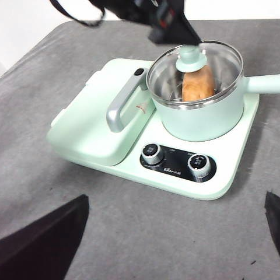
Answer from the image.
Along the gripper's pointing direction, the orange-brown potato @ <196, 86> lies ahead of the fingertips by 307mm.
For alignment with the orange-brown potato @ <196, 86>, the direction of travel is right.
